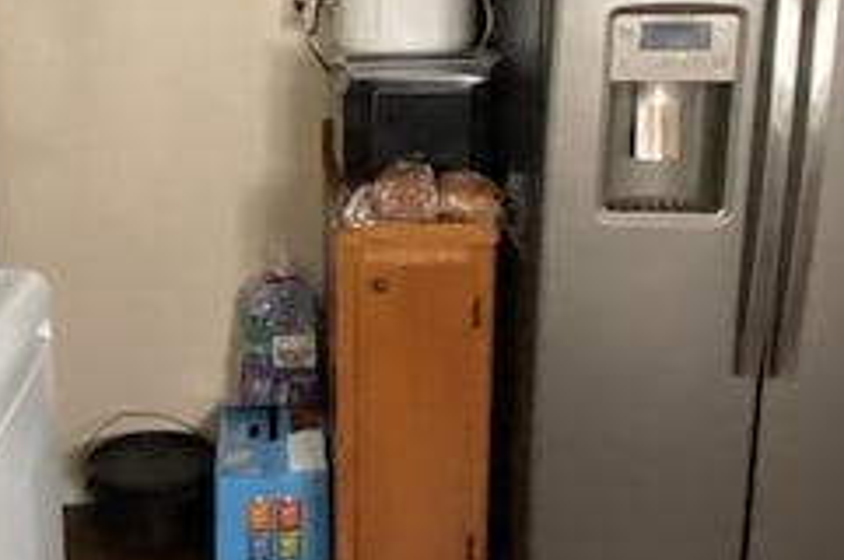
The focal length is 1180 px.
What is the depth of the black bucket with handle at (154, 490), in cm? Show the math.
Endpoints: (81, 487), (211, 487)
Actual size ≈ 30.5 cm
Size in pixels = 211 - 81 = 130 px
Depth = focal length * actual size / size in pixels = 1180 * 30.5 / 130 = 276.8 cm
